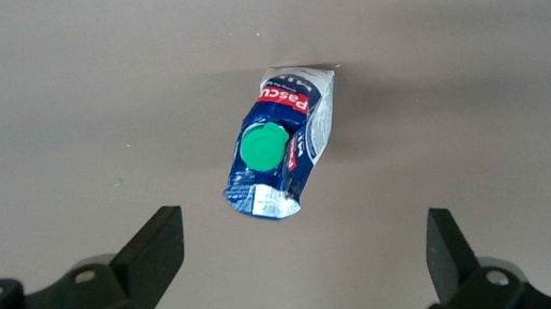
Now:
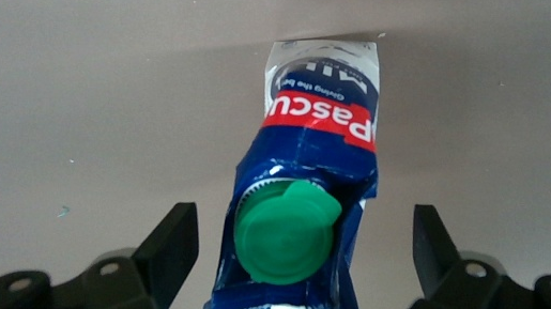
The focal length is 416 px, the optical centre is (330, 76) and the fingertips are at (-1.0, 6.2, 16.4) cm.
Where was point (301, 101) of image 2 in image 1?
[274, 91]
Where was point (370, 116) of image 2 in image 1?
[308, 100]
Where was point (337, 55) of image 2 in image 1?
[300, 73]
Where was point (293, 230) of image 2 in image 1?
[267, 145]
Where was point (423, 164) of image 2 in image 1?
[362, 153]
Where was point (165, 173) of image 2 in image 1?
[190, 156]
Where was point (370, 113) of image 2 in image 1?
[309, 99]
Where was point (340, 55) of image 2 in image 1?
[302, 74]
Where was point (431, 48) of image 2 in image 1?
[370, 75]
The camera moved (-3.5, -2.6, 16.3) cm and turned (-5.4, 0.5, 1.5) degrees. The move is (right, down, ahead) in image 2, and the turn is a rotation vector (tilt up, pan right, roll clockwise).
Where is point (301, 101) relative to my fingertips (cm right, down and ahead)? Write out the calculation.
Match in image 1: (274, 91)
Lens distortion: small
With the camera's turn undone = (274, 91) rotated by (5.4, -0.5, -1.5) degrees = (270, 53)
Disparity in y = 53 − 101 = -48 px
Pixels from centre = 53 − 76 = -23 px
Depth = (focal length × move down − pixels from centre × move ahead) ÷ disparity = (416 × (-2.6) − (-23) × 16.3) ÷ (-48) = (-1081.6 − (-374.9)) ÷ (-48) = -706.7 ÷ (-48) = 14.7 cm
Right of the camera = (x − centre x) × depth ÷ focal length = (301 − 330) × 14.7 ÷ 416 = -1.0 cm
Down from the camera = (y − centre y) × depth ÷ focal length = (101 − 76) × 14.7 ÷ 416 = 0.9 cm
From the fingertips = (right, down, depth) − fingertips = (-1.0, 0.9, 14.7) − (-1.0, 6.2, 16.4) = (0.0, -5.3, -1.7) cm
Would the fingertips close on that exact spot? no
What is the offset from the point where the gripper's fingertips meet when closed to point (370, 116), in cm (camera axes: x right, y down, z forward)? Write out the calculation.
Match in image 1: (308, 100)
Lens distortion: small
With the camera's turn undone = (308, 100) rotated by (5.4, -0.5, -1.5) degrees = (305, 61)
Disparity in x = 305 − 370 = -65 px
Pixels from centre = 305 − 330 = -25 px
Depth = (focal length × move right − pixels from centre × move ahead) ÷ disparity = (416 × (-3.5) − (-25) × 16.3) ÷ (-65) = (-1456 − (-407.5)) ÷ (-65) = -1048.5 ÷ (-65) = 16.1 cm
Right of the camera = (x − centre x) × depth ÷ focal length = (370 − 330) × 16.1 ÷ 416 = 1.5 cm
Down from the camera = (y − centre y) × depth ÷ focal length = (116 − 76) × 16.1 ÷ 416 = 1.5 cm
From the fingertips = (right, down, depth) − fingertips = (1.5, 1.5, 16.1) − (-1.0, 6.2, 16.4) = (2.5, -4.7, -0.3) cm
Would the fingertips close on that exact spot? no
